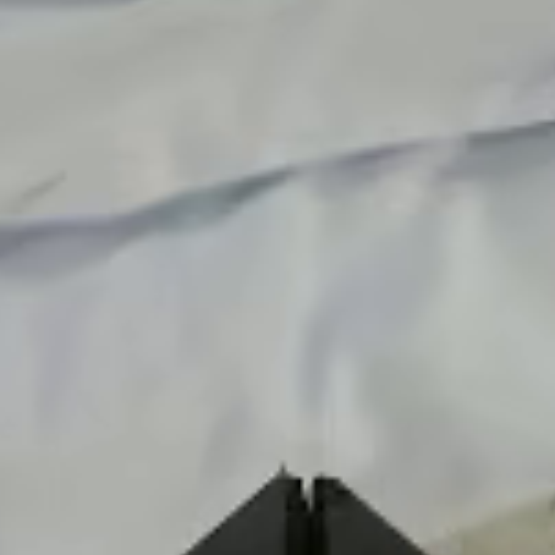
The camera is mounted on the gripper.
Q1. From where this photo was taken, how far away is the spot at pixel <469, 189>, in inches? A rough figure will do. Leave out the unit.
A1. 13

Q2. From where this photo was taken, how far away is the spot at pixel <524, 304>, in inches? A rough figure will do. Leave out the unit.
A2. 13

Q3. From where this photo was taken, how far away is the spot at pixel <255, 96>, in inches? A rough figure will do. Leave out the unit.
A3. 11

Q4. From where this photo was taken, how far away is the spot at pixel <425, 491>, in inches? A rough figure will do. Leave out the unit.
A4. 13

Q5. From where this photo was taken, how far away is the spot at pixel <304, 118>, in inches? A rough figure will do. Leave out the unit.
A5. 12

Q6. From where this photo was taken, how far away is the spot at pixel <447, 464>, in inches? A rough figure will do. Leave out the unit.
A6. 13

